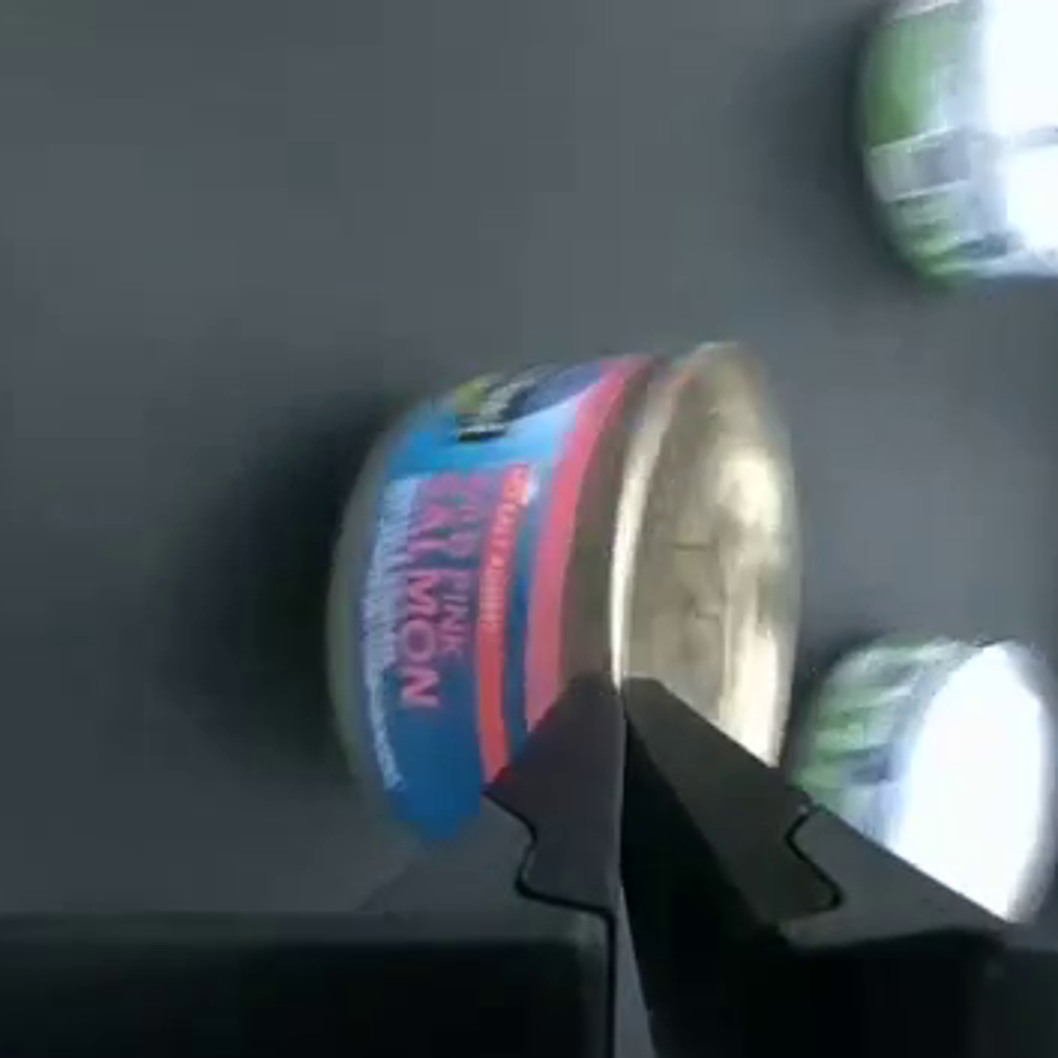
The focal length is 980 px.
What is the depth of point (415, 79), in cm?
17.3
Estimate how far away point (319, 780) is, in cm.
16.9
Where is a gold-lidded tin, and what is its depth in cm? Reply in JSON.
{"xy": [570, 537], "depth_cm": 12.4}
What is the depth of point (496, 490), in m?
0.134
